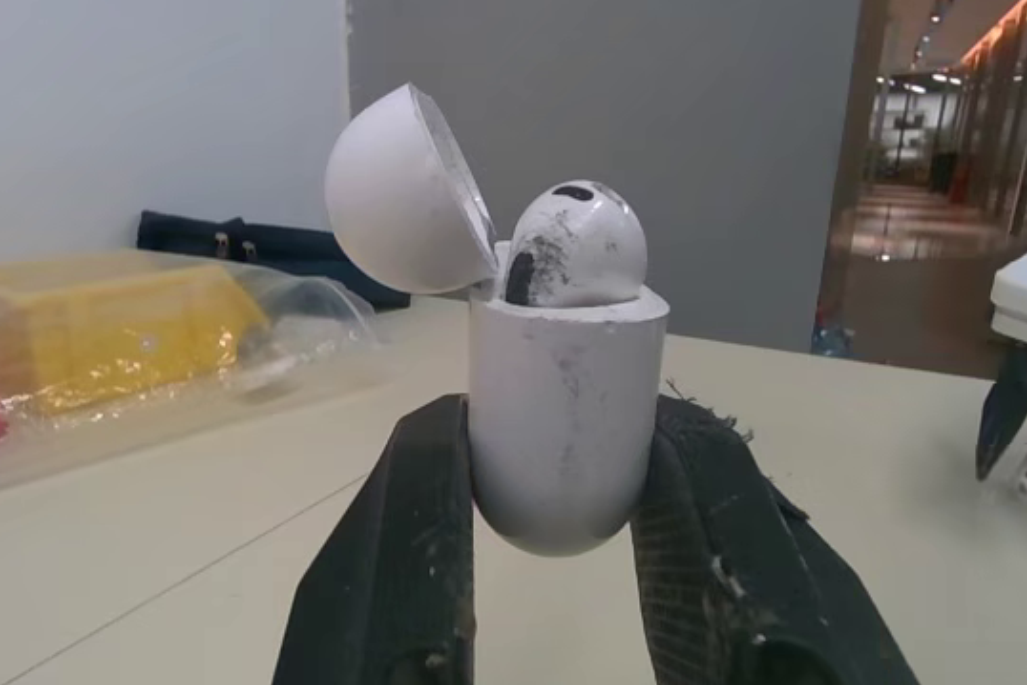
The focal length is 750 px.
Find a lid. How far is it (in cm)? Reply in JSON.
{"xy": [403, 199], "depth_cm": 7.4}
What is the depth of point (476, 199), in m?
0.082
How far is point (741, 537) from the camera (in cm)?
6.6
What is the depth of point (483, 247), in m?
0.077
